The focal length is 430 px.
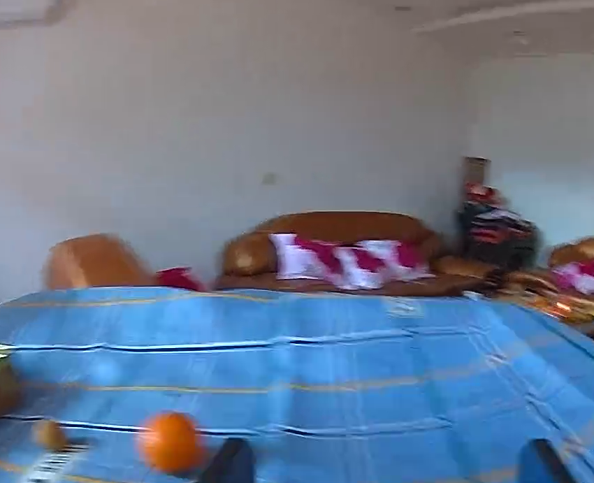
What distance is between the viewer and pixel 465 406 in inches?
12.75

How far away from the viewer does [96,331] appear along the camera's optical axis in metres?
0.509

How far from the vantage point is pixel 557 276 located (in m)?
2.903

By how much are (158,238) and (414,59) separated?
2.928m

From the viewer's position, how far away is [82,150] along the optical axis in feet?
7.936

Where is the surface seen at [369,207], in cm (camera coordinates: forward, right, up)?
(372.7, 62.3, 30.5)

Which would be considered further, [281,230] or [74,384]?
[281,230]

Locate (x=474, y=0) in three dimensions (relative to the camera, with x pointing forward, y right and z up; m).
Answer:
(3.223, 1.428, 2.281)

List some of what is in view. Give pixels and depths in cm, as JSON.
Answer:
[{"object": "mandarin", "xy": [170, 440], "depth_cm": 25.7}, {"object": "tan fruit", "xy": [49, 433], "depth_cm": 28.4}]

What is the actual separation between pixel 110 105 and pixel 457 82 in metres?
3.505

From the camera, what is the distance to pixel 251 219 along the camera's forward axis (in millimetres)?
3127

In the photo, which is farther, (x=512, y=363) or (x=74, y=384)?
(x=74, y=384)

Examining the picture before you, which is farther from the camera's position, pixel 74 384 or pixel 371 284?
pixel 371 284

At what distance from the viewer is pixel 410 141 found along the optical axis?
396.3cm

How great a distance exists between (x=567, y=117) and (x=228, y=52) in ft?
10.553

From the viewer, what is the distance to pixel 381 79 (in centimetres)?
371.2

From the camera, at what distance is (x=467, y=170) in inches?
178.97

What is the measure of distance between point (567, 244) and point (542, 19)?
7.216 feet
